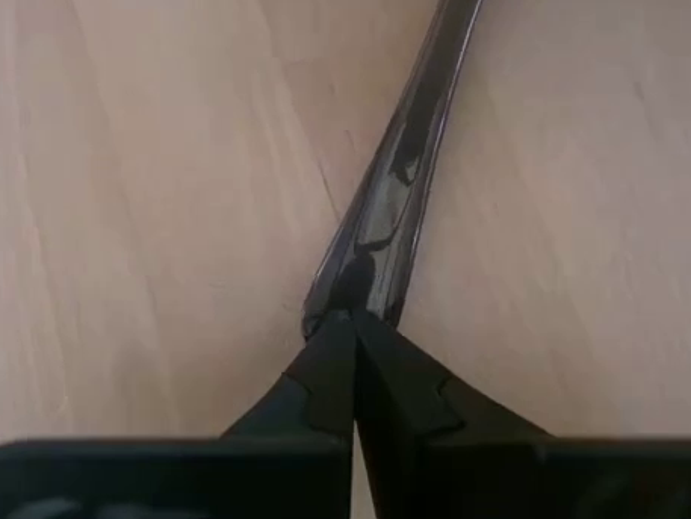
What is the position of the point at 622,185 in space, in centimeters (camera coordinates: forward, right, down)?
(10.1, 5.4, -1.5)

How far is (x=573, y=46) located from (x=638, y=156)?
0.085 ft

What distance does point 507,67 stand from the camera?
0.10 metres

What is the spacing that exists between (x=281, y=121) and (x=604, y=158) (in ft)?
0.21

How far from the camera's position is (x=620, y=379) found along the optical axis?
0.309 ft

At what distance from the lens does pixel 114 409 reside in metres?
0.09

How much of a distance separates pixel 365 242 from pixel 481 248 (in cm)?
2.2

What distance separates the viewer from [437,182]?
0.10 meters

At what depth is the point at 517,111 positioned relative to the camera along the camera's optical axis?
101 mm

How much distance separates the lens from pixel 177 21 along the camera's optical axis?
100 millimetres

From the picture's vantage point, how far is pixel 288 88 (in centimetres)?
9.7

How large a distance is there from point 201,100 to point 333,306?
48 millimetres

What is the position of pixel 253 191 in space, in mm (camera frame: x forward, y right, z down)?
(94, -18, -13)

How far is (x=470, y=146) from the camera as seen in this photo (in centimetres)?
9.9

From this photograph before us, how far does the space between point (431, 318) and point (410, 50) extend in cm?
5.4

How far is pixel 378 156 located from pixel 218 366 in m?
0.05

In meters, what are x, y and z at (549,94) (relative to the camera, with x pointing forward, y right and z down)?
(0.102, 0.041, -0.033)

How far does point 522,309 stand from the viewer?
95 millimetres
